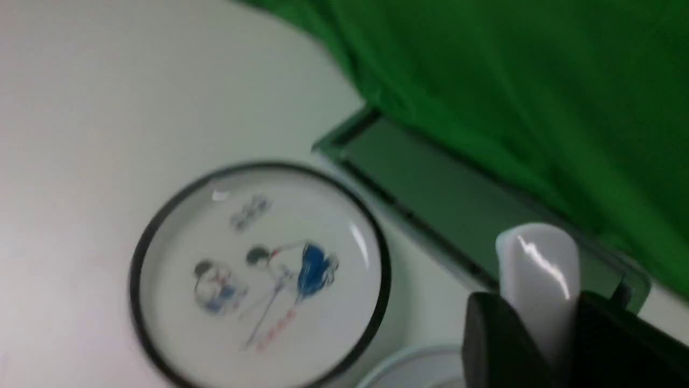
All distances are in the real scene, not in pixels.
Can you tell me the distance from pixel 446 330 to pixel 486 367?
0.298 m

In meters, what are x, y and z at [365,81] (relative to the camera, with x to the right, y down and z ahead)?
(0.012, -0.127, 0.510)

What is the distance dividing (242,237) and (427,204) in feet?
0.531

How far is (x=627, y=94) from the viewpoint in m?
0.360

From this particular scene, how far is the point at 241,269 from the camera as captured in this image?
375mm

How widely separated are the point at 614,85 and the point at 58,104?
482 mm

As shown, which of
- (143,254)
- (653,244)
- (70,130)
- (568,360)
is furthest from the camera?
(70,130)

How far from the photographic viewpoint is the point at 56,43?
50.9cm

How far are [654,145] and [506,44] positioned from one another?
137 millimetres

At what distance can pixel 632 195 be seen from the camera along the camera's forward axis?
1.300 ft

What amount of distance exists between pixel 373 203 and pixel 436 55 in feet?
0.503

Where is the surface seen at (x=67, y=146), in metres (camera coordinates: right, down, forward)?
(-0.254, -0.050, 0.435)

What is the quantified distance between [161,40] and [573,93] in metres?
0.414

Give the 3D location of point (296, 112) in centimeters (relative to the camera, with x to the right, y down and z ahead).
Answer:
(-5.8, -9.0, 48.6)

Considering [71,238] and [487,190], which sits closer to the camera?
[71,238]

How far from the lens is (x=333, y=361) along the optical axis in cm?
32.7

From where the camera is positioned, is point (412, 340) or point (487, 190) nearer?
point (412, 340)

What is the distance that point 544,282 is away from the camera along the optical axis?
11.5 centimetres

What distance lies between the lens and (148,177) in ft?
1.391

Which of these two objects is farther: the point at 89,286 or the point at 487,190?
the point at 487,190

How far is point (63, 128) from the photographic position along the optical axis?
0.446 m

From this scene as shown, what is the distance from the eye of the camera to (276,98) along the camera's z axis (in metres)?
0.495

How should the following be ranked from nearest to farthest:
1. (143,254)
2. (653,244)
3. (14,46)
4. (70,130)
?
(143,254) → (653,244) → (70,130) → (14,46)
